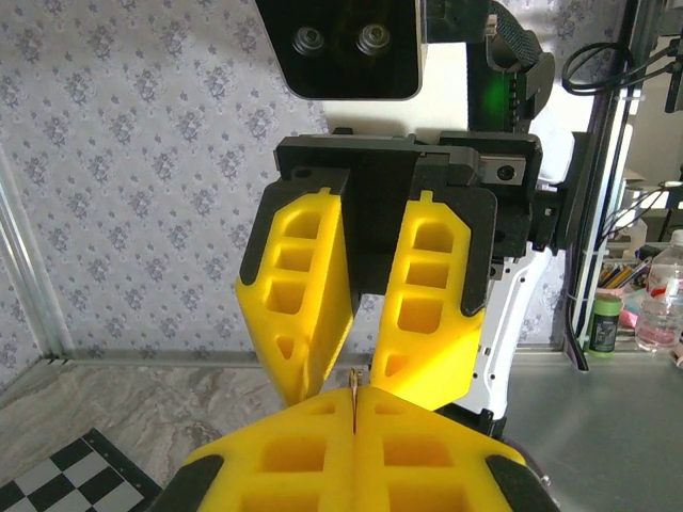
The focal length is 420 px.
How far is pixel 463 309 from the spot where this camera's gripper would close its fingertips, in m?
0.038

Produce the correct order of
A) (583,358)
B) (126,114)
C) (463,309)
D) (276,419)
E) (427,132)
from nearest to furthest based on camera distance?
(276,419)
(463,309)
(427,132)
(126,114)
(583,358)

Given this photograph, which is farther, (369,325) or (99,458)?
(369,325)

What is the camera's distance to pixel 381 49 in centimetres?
11.4

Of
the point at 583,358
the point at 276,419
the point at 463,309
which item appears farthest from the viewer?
the point at 583,358

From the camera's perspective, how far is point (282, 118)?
0.673 metres

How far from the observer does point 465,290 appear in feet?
0.354

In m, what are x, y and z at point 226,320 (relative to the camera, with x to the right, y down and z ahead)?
(-0.239, 0.127, 0.835)

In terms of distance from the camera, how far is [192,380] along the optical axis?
74.2 cm

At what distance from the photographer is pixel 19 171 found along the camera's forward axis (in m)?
0.733

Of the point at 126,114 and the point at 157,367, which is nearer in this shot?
the point at 126,114

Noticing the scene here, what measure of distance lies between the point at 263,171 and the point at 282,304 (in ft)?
2.033

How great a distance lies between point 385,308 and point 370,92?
66mm

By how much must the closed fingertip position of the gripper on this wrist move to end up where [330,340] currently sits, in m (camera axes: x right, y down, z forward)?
(-0.006, -0.009, 0.036)

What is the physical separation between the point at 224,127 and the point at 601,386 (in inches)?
29.80

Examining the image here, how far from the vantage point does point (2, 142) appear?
71.4 centimetres

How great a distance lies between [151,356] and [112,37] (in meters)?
0.602

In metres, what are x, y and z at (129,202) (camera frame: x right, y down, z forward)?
(-0.389, -0.098, 0.747)

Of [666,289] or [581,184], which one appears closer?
[581,184]

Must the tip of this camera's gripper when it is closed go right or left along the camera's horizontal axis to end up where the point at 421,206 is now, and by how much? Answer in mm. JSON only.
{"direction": "right", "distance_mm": 21}

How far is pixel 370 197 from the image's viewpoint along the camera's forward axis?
0.152 metres

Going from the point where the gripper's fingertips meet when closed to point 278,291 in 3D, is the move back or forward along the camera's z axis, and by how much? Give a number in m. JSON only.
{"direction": "forward", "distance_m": 0.028}

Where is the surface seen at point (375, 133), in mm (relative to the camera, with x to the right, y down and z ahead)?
(12, -52, 177)

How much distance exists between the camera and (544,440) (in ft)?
1.957

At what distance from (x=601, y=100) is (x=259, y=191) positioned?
0.551 m

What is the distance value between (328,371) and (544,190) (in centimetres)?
39.2

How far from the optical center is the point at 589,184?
0.652 m
